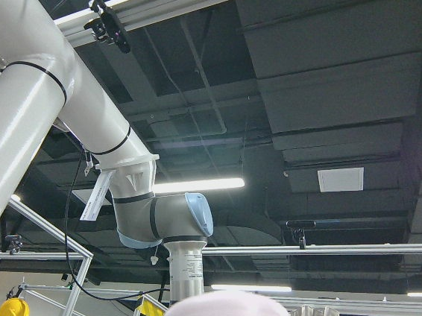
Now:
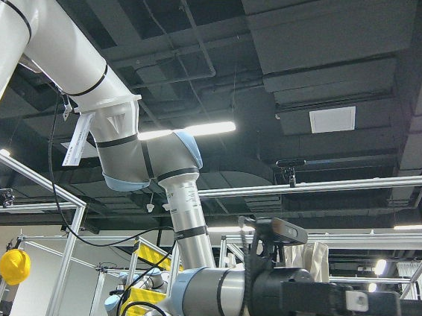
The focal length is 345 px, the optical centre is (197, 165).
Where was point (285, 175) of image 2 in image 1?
[294, 236]
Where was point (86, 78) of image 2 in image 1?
[110, 139]
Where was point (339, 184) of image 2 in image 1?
[349, 248]
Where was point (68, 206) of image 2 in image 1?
[74, 257]
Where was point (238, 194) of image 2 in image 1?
[245, 253]
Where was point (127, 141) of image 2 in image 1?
[142, 198]
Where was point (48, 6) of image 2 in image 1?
[84, 76]
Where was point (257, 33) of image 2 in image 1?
[267, 96]
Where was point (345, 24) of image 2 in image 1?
[352, 90]
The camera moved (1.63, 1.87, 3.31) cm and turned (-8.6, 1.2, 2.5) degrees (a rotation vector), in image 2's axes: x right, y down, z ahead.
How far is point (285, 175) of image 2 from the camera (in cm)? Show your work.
Same point in image 1: (294, 236)
Lens distortion: small
With the camera's turn undone = (294, 236) rotated by (8.6, -1.2, -2.5) degrees = (286, 179)
Shift in y = 179 - 175 = 4 px, too small to triangulate
Depth by eye ≈ 155.7 cm
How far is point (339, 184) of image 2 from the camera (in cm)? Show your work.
Same point in image 1: (349, 248)
Lens distortion: small
With the camera's turn undone = (349, 248) rotated by (8.6, -1.2, -2.5) degrees = (339, 188)
Shift in y = 188 - 184 = 4 px, too small to triangulate
Depth by eye ≈ 142.0 cm
